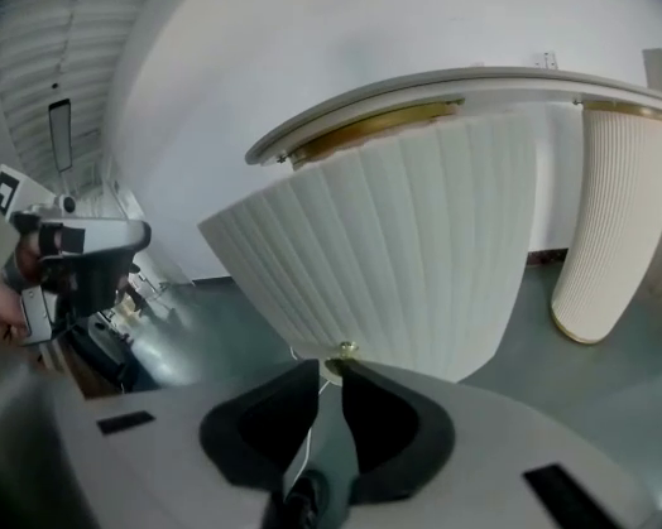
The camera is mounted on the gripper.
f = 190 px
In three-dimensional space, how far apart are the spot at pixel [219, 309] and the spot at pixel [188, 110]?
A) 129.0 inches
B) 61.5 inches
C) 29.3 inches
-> B
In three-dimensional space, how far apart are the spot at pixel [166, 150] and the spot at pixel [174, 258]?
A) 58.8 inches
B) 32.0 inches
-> A
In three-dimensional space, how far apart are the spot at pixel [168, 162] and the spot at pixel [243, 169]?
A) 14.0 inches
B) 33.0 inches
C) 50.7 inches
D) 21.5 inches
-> B
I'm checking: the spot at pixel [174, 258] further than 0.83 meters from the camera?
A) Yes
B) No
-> A
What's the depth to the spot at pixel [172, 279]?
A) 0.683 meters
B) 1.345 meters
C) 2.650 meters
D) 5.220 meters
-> C
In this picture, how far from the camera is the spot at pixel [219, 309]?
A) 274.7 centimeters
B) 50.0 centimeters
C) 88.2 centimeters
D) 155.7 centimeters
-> D
